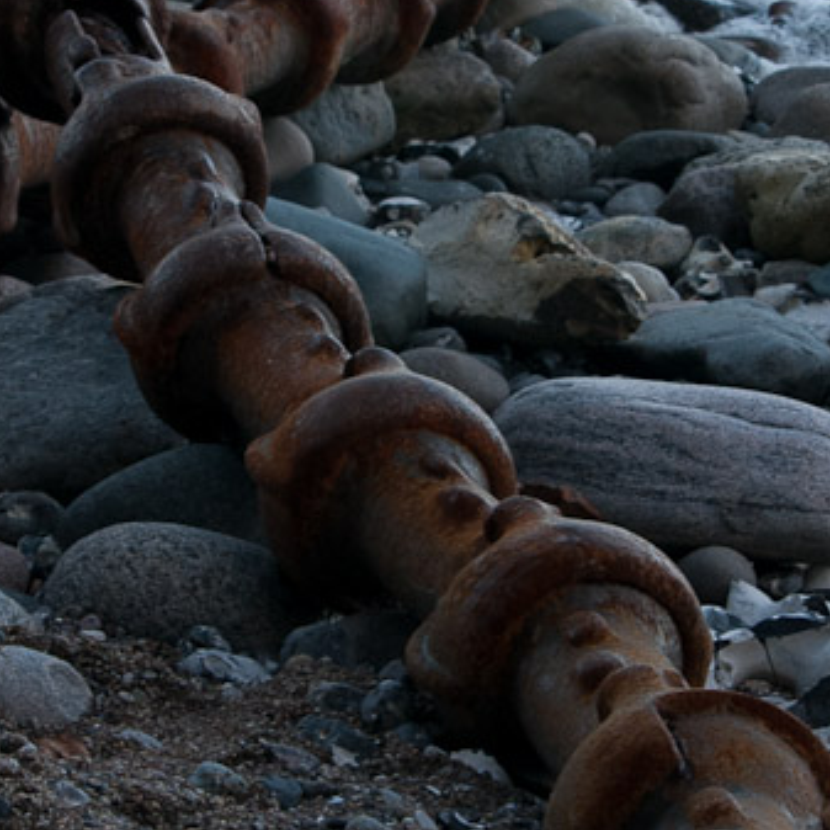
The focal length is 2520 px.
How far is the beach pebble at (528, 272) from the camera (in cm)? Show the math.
Opposite edges: (416, 247), (640, 292)
Real size ≈ 38.0 cm
Size in the image = √((640 − 416)² + (292 − 247)²) = 228 px
Depth = focal length × real size / size in the image = 2520 × 38.0 / 228 = 420.0 cm
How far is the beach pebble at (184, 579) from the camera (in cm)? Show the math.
Opposite edges: (44, 582), (295, 618)
Real size ≈ 32.1 cm
Size in the image = √((295 − 44)² + (618 − 582)²) = 254 px
Depth = focal length × real size / size in the image = 2520 × 32.1 / 254 = 318.5 cm
